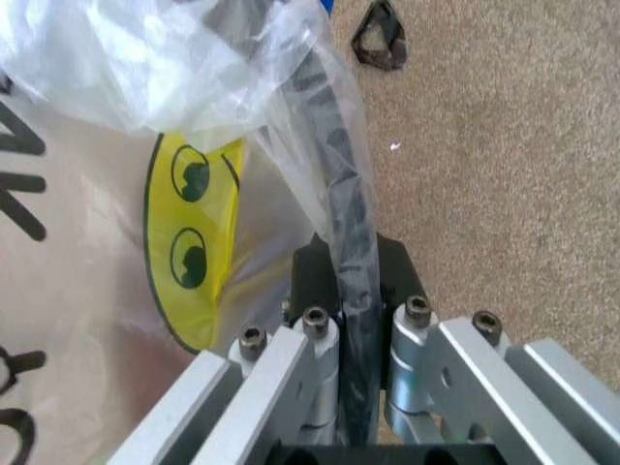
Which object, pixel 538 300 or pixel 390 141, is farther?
pixel 390 141

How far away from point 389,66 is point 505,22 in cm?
11.4

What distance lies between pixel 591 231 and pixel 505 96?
0.118 meters

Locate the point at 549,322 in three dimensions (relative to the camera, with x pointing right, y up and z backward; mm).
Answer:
(210, -57, -270)

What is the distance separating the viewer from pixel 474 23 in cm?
32.2

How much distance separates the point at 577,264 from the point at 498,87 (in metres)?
0.142

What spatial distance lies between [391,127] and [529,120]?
0.420 ft

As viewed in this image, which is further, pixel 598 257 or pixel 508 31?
pixel 508 31

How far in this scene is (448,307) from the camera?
0.301 metres

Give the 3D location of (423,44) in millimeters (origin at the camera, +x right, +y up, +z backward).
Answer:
(126, 154, -338)

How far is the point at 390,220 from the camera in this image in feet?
1.085

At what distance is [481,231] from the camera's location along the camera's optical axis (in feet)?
0.985

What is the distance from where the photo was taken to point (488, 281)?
292 mm

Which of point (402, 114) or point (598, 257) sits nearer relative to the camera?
point (598, 257)

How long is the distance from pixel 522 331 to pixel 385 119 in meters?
0.203

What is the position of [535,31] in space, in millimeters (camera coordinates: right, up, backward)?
(220, 147, -302)

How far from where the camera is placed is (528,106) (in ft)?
0.979

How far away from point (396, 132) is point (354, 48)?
0.094 meters

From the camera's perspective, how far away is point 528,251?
28.6 cm

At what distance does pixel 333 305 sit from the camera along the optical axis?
3.67 inches

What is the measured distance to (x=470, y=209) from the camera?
0.306 metres
